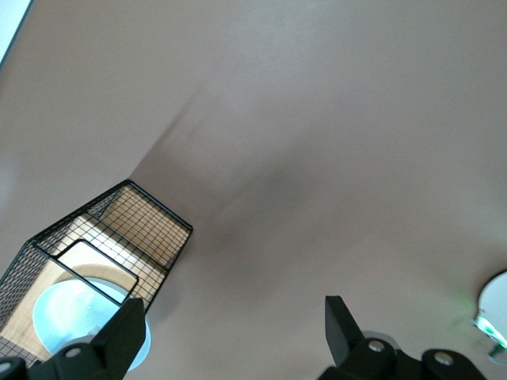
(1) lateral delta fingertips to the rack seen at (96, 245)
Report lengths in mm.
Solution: left 210 mm
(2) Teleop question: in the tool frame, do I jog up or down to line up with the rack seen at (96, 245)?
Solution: down
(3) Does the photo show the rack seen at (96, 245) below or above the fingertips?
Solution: above
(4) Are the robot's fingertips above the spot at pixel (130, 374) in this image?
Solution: yes
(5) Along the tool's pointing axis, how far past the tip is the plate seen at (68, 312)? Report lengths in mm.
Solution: 297 mm
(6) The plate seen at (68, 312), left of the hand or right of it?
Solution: left
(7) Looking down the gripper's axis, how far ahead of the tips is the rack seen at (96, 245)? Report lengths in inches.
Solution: 10.3 in
